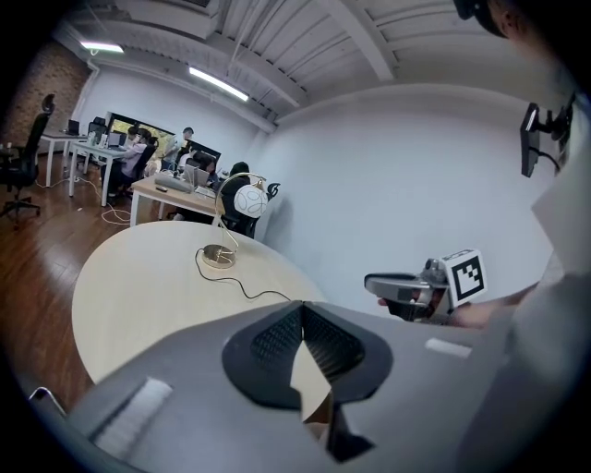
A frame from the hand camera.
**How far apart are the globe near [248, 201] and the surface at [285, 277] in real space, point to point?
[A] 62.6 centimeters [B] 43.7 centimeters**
B

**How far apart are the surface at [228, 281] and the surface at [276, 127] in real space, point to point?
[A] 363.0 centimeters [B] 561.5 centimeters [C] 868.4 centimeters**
A

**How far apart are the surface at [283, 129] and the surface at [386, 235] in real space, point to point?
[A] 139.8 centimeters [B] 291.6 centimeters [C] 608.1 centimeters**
B

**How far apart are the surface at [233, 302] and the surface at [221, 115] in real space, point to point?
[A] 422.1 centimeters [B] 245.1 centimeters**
A

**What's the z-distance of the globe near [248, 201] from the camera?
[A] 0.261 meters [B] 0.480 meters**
B

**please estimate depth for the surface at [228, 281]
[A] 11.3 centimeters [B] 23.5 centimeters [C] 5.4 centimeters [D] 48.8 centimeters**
D

